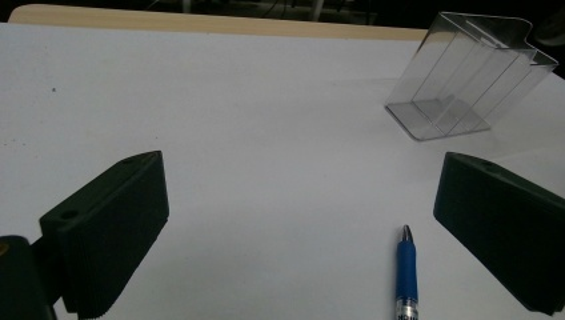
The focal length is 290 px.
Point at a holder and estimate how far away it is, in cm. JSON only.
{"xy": [460, 80], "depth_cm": 24.2}
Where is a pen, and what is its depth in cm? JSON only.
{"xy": [407, 274], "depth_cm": 17.7}
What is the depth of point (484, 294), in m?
0.191
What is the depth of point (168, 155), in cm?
21.3
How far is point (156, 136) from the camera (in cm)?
22.2
